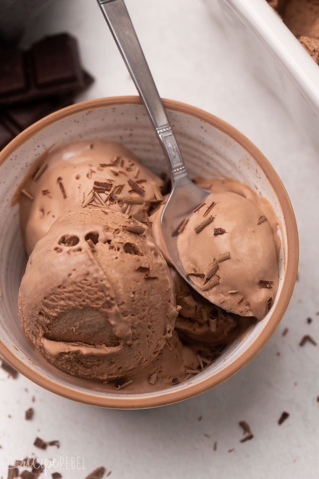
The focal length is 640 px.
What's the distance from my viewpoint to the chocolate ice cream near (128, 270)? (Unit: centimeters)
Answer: 22.8 centimetres.
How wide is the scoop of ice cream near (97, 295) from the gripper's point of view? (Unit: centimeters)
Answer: 6.2 centimetres.
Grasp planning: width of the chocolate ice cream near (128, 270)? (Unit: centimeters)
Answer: 9.8 centimetres.
